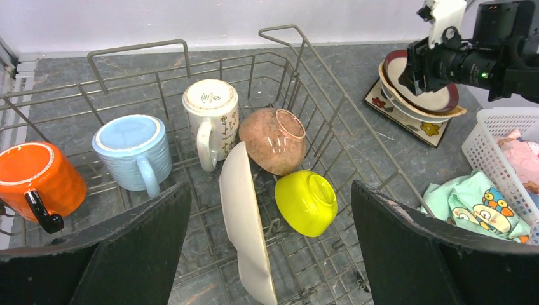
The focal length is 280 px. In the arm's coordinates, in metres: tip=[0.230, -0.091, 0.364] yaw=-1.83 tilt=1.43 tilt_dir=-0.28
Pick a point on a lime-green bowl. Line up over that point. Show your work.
Lime-green bowl: at (306, 198)
Going straight down, the gripper lands at: (246, 244)
Gap right in the image ≈ 0.093 m
Gap up in the image ≈ 0.092 m
Image right, in the arm's axes = (cos(yaw), sin(yaw)) = (cos(-1.83), sin(-1.83)) = (-0.256, -0.967)
Image up, in the arm's axes = (-sin(yaw), cos(yaw)) = (0.967, -0.256)
Move = gap right × image right + gap up × image up = 0.093 × (-0.256, -0.967) + 0.092 × (0.967, -0.256) = (0.065, -0.113) m
New position = tip + move = (0.230, -0.091) + (0.065, -0.113) = (0.295, -0.204) m
Distance to move = √(0.065² + (-0.113)²) = 0.130 m
Lined up before moving (within 0.02 m)? 0.130 ≥ 0.02, so no
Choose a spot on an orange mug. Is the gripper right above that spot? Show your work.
Orange mug: at (44, 187)
Going straight down, the gripper lands at: (246, 244)
Gap right in the image ≈ -0.257 m
Gap up in the image ≈ 0.084 m
Image right, in the arm's axes = (cos(yaw), sin(yaw)) = (cos(-1.83), sin(-1.83)) = (-0.256, -0.967)
Image up, in the arm's axes = (-sin(yaw), cos(yaw)) = (0.967, -0.256)
Move = gap right × image right + gap up × image up = -0.257 × (-0.256, -0.967) + 0.084 × (0.967, -0.256) = (0.147, 0.227) m
New position = tip + move = (0.230, -0.091) + (0.147, 0.227) = (0.377, 0.136) m
Distance to move = √(0.147² + 0.227²) = 0.270 m
Lined up (within 0.02 m)? 0.270 ≥ 0.02, so no
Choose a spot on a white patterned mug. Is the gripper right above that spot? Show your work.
White patterned mug: at (210, 95)
Going straight down, the gripper lands at: (246, 244)
Gap right in the image ≈ -0.062 m
Gap up in the image ≈ 0.240 m
Image right, in the arm's axes = (cos(yaw), sin(yaw)) = (cos(-1.83), sin(-1.83)) = (-0.256, -0.967)
Image up, in the arm's axes = (-sin(yaw), cos(yaw)) = (0.967, -0.256)
Move = gap right × image right + gap up × image up = -0.062 × (-0.256, -0.967) + 0.240 × (0.967, -0.256) = (0.248, -0.001) m
New position = tip + move = (0.230, -0.091) + (0.248, -0.001) = (0.478, -0.092) m
Distance to move = √(0.248² + (-0.001)²) = 0.248 m
Lined up (within 0.02 m)? 0.248 ≥ 0.02, so no
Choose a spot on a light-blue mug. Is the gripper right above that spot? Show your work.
Light-blue mug: at (129, 143)
Going straight down, the gripper lands at: (246, 244)
Gap right in the image ≈ -0.167 m
Gap up in the image ≈ 0.155 m
Image right, in the arm's axes = (cos(yaw), sin(yaw)) = (cos(-1.83), sin(-1.83)) = (-0.256, -0.967)
Image up, in the arm's axes = (-sin(yaw), cos(yaw)) = (0.967, -0.256)
Move = gap right × image right + gap up × image up = -0.167 × (-0.256, -0.967) + 0.155 × (0.967, -0.256) = (0.193, 0.122) m
New position = tip + move = (0.230, -0.091) + (0.193, 0.122) = (0.423, 0.031) m
Distance to move = √(0.193² + 0.122²) = 0.228 m
Lined up (within 0.02 m)? 0.228 ≥ 0.02, so no
